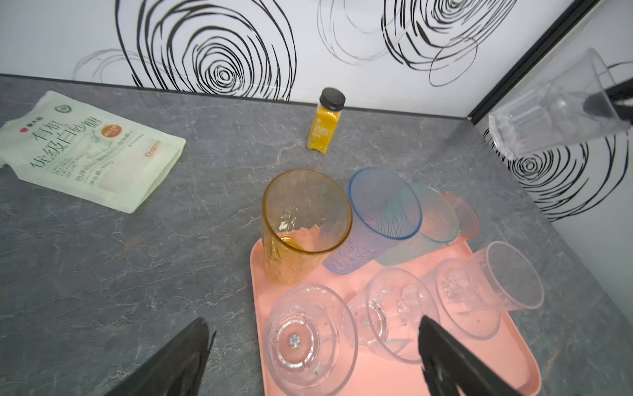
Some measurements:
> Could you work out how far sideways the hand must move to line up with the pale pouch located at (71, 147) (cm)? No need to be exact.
Left: 33 centimetres.
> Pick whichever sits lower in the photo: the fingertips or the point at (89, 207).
The fingertips.
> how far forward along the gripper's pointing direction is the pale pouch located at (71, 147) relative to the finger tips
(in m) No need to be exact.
About 0.25 metres.
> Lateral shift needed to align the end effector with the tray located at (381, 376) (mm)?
Right: 84 millimetres.
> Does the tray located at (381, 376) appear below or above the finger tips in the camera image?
Below.
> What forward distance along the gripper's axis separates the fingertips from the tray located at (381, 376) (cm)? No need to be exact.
About 9 centimetres.
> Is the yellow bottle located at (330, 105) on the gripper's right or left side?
Right.
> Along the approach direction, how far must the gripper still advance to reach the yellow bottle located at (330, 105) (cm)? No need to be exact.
About 33 centimetres.
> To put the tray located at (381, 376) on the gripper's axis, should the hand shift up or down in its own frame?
Down.
